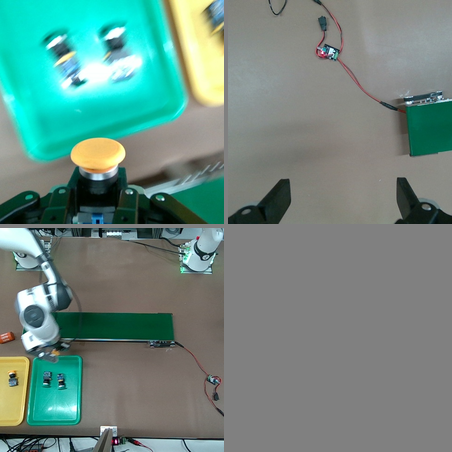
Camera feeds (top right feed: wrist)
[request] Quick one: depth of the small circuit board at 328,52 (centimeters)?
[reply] Around 54.7cm.
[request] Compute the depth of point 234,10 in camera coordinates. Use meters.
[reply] 0.557m.
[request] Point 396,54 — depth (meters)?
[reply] 0.542m.
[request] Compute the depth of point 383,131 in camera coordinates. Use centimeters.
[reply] It's 58.0cm away.
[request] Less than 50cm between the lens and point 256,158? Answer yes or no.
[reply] No.
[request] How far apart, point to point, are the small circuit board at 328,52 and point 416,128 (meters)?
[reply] approx 0.345m
